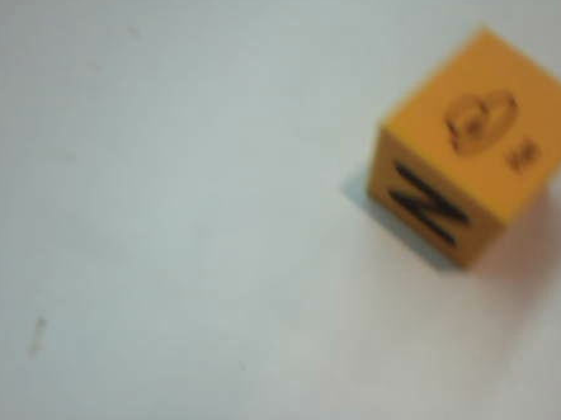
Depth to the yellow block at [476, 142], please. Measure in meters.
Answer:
About 0.171 m from the camera.
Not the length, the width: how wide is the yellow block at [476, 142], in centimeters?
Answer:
About 6.5 cm, judging by the image.
